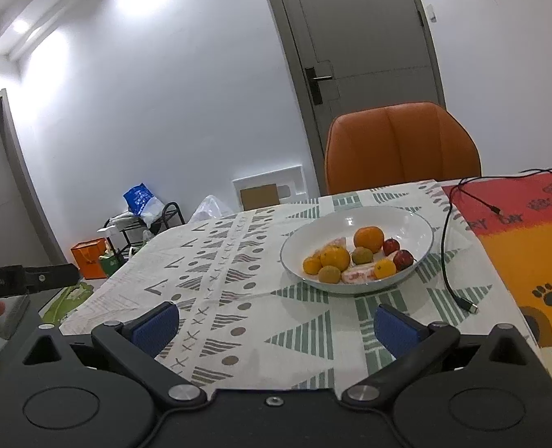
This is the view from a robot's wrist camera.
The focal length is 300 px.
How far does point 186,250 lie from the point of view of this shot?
61.1 centimeters
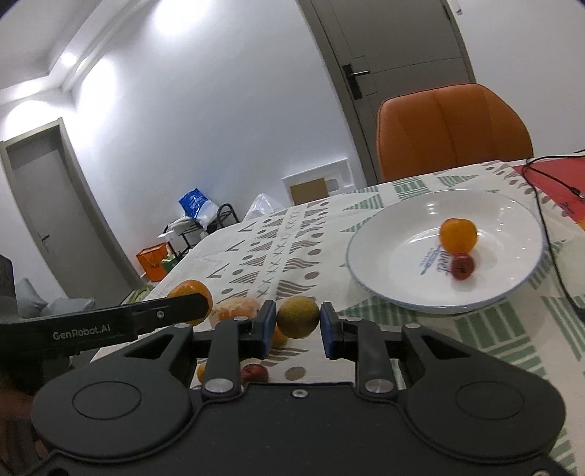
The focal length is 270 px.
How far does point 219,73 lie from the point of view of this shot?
154.7 centimeters
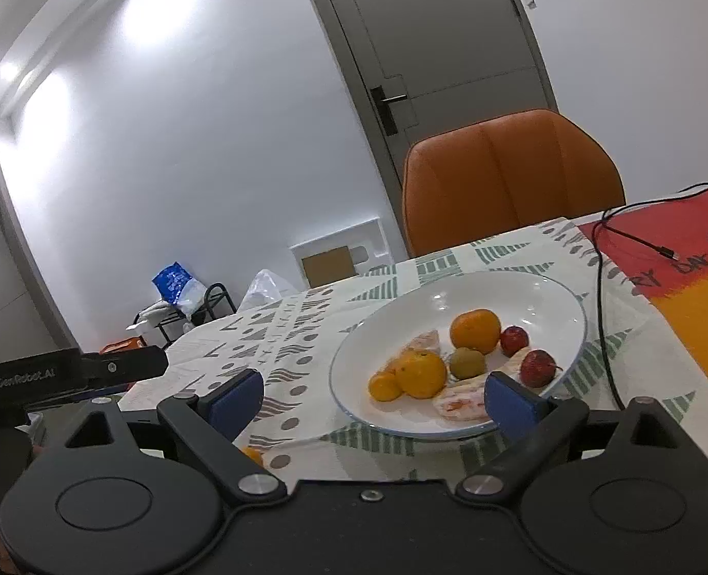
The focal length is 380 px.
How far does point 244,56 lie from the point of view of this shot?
154.2 centimeters
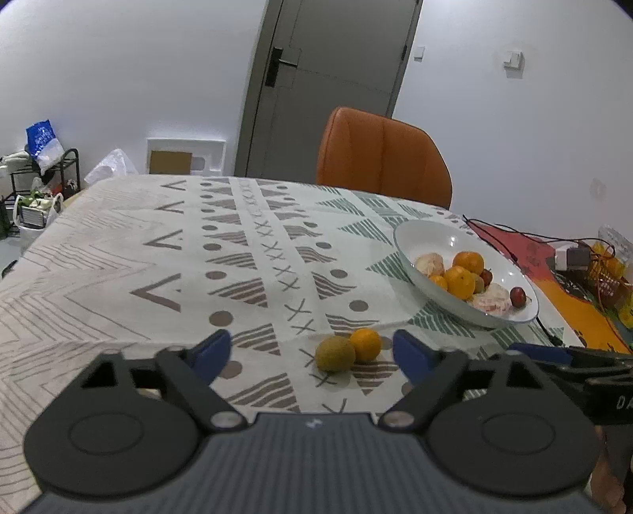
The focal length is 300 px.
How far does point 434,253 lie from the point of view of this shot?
35.1 centimeters
